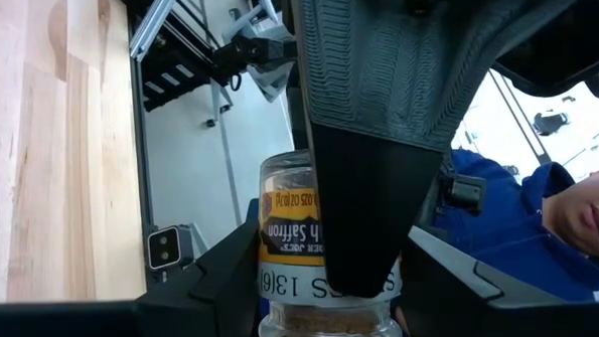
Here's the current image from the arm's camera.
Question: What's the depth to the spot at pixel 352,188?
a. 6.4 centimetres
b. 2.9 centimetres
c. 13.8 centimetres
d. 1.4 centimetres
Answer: a

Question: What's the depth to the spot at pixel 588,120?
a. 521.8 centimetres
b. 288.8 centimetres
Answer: b

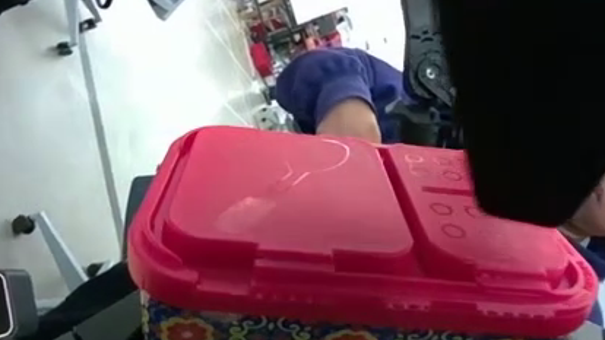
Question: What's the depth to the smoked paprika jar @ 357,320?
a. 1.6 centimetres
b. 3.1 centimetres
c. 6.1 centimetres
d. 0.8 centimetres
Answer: c

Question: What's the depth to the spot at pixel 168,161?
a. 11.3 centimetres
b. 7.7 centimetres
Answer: b

